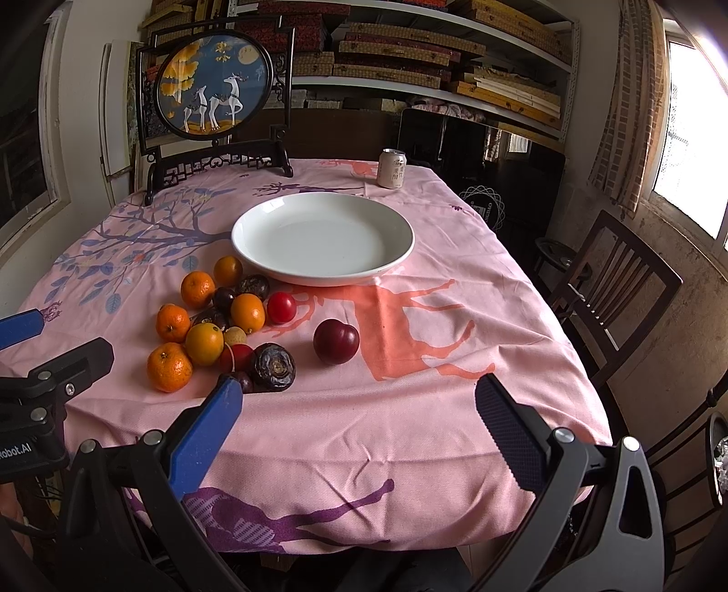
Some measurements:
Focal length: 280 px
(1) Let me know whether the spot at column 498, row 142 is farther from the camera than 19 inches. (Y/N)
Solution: Y
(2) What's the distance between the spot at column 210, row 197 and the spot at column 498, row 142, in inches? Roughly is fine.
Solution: ~51 inches
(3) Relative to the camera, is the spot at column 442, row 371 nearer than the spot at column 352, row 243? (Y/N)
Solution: Y
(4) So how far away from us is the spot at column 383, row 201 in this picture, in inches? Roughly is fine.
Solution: About 21 inches from the camera.
